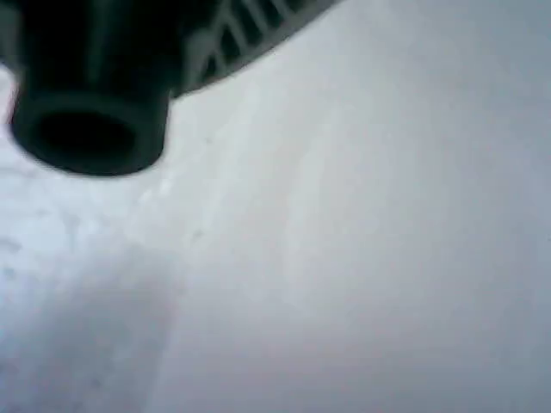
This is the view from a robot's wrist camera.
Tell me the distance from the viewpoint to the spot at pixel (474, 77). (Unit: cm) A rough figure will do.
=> Close to 15 cm.
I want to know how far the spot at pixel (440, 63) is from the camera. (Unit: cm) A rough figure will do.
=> It's 15 cm away.
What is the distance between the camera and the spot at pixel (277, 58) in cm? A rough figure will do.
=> Maybe 15 cm.
